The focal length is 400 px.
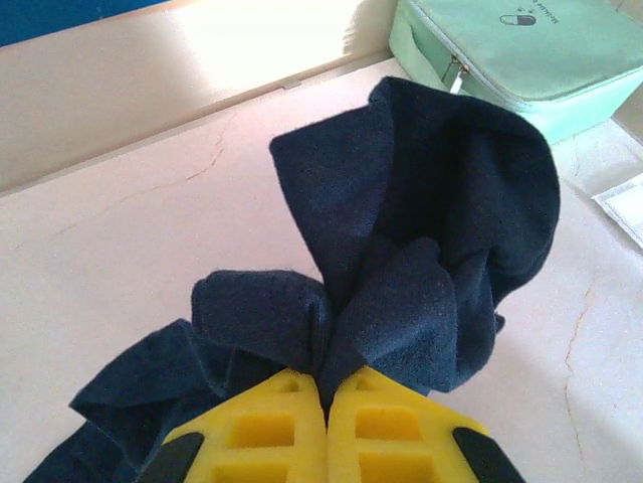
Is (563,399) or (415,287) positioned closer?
(415,287)

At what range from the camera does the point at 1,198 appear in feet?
1.374

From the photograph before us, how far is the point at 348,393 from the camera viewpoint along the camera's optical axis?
0.076 meters

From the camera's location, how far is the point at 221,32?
42.6 centimetres

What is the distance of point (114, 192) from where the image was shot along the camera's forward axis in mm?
427

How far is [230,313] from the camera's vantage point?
97 millimetres

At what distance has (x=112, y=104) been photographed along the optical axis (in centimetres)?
42.7

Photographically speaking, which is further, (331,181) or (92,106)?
(92,106)

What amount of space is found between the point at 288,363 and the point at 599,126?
565mm

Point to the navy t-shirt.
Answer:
[422, 253]

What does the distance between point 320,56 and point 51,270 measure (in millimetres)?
403

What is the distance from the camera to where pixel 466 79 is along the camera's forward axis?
0.421 m

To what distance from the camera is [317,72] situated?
0.534 meters

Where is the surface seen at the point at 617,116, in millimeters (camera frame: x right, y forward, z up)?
(382, 505, 161)

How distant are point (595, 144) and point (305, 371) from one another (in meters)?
0.538

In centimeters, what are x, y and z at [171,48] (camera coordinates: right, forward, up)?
(-15.9, 41.3, 20.2)

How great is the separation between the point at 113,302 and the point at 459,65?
426 millimetres
